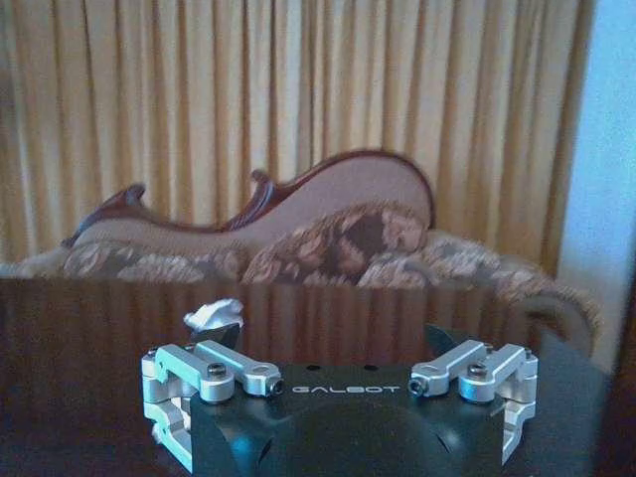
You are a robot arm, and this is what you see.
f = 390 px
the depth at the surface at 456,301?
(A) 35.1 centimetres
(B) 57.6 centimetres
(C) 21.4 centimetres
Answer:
B
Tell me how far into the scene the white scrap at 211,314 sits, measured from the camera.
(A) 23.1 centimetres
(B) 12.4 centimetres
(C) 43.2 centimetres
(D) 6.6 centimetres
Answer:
C
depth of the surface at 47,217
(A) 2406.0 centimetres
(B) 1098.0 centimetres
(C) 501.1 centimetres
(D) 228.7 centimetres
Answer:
D
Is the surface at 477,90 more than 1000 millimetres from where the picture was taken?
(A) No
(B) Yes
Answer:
B
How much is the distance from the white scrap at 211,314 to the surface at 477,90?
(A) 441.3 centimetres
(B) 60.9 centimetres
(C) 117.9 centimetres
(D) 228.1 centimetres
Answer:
D
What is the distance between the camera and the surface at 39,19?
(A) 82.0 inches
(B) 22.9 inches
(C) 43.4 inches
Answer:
A
